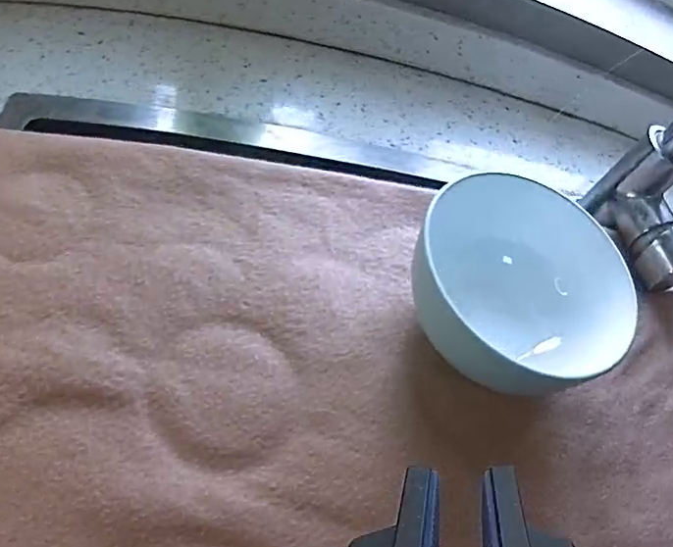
**For the spot at pixel (11, 472) and the spot at pixel (488, 15), whose distance to the camera is larger?
(a) the spot at pixel (11, 472) (b) the spot at pixel (488, 15)**
(b) the spot at pixel (488, 15)

**In this image, is the spot at pixel (198, 95) over 20 centimetres away from the camera?
(a) No (b) Yes**
(b) Yes

**Given the spot at pixel (240, 91) and the spot at pixel (655, 402), return the one closer to the camera.
(a) the spot at pixel (240, 91) (b) the spot at pixel (655, 402)**
(b) the spot at pixel (655, 402)

**Give the depth of the spot at pixel (258, 324) relative to the camera.
(a) 27.1 centimetres (b) 18.3 centimetres**
(a) 27.1 centimetres

**Camera distance of the spot at pixel (444, 230)?
(a) 50.2 centimetres (b) 26.7 centimetres**
(b) 26.7 centimetres

